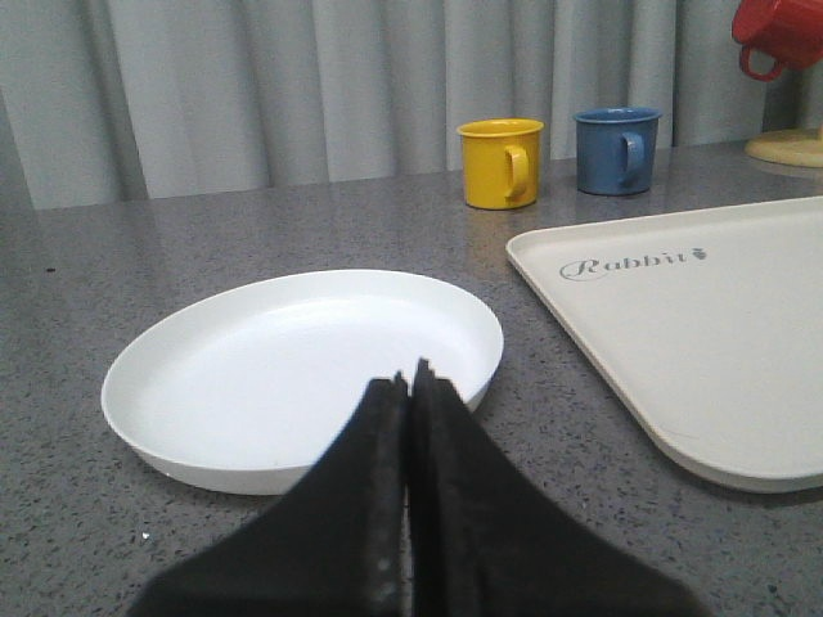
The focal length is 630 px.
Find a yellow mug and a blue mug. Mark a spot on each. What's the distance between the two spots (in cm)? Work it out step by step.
Yellow mug: pixel (502, 162), depth ≈ 54.4 cm
Blue mug: pixel (617, 151), depth ≈ 55.7 cm
Offset in the image plane ≈ 10.4 cm
Depth offset = 55.7 - 54.4 = 1.3 cm
Total distance = √(offset in the image plane² + depth offset²) = √(10.4² + 1.3²) = 10.5 cm
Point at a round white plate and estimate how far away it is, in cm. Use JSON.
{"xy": [233, 387], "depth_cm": 31.3}
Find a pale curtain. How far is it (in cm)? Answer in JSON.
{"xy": [284, 90], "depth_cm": 69.3}
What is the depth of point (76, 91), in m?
0.66
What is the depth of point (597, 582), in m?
0.06
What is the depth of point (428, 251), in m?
0.48
